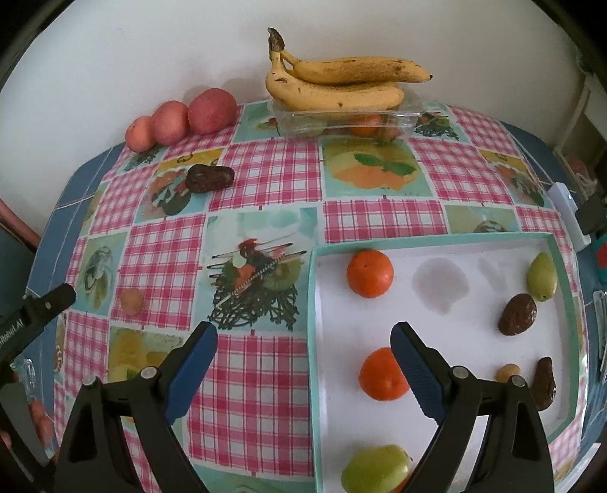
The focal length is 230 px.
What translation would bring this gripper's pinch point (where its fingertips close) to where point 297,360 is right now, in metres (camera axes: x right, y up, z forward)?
(-0.005, -0.041, 0.041)

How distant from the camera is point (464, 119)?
0.915ft

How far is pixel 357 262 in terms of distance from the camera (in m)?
0.168

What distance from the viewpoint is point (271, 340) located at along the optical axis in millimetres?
179

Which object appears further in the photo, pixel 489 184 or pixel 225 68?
pixel 225 68

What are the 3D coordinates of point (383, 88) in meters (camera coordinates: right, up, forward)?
(0.097, 0.207, 0.211)

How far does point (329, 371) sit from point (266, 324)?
6.4cm

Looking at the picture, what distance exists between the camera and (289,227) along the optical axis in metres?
0.217

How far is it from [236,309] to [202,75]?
1.307 feet

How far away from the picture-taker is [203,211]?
0.778 feet

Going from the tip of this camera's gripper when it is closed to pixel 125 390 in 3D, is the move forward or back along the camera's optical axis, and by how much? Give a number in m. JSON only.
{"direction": "back", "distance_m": 0.075}

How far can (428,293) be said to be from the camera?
0.176 meters

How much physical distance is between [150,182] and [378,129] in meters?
0.322

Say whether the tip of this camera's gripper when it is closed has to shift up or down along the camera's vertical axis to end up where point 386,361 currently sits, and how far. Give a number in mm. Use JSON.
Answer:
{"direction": "down", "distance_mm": 29}

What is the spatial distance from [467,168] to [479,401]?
0.286 meters

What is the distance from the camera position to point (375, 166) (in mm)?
236

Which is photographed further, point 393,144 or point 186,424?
point 393,144

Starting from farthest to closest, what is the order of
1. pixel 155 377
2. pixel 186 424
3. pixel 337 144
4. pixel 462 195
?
pixel 337 144
pixel 462 195
pixel 186 424
pixel 155 377

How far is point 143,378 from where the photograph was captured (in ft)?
0.205

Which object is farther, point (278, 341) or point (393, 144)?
point (393, 144)

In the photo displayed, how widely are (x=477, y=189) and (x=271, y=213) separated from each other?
0.788 ft

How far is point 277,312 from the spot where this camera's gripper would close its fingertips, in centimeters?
6.3

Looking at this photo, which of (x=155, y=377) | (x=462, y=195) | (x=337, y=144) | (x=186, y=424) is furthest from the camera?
(x=337, y=144)

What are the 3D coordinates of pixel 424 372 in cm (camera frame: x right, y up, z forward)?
(4.6, -4.2, 7.2)

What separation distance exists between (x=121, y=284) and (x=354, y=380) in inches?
10.58

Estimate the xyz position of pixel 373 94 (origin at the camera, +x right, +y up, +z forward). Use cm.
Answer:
(8.1, 19.0, 20.8)

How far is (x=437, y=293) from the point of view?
175 mm
